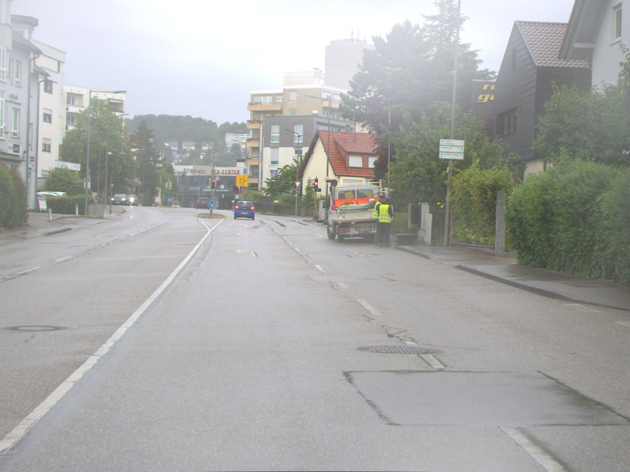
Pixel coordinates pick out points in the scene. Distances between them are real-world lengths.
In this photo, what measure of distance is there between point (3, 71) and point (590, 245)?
4879 centimetres

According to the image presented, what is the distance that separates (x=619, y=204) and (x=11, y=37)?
53.2 m

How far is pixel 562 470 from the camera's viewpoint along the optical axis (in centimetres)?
787

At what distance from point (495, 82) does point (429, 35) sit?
5106mm

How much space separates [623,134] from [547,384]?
19223mm

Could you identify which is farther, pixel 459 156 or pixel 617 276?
pixel 459 156

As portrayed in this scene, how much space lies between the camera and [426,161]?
50595 mm

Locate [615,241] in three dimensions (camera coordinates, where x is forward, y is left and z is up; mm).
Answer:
(25997, -5774, -106)

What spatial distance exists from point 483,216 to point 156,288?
19.6m

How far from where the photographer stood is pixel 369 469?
26.0 ft

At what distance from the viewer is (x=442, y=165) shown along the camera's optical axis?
4997 cm

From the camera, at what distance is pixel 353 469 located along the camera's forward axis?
7.90m

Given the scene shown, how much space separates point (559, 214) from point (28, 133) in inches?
2182

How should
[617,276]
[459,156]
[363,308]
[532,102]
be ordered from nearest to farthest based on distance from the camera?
[363,308], [617,276], [459,156], [532,102]

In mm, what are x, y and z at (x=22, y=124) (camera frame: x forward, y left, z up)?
(77227, 16783, 6367)

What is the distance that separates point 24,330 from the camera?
16048 mm

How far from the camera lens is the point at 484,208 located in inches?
1622

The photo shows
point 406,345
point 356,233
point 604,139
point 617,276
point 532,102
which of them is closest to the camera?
point 406,345

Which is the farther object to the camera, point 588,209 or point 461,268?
point 461,268

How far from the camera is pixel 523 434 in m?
9.27

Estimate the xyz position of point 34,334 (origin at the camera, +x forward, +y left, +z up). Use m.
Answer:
(15.40, 3.21, -1.13)

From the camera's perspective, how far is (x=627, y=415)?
397 inches

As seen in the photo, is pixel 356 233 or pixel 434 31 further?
pixel 434 31
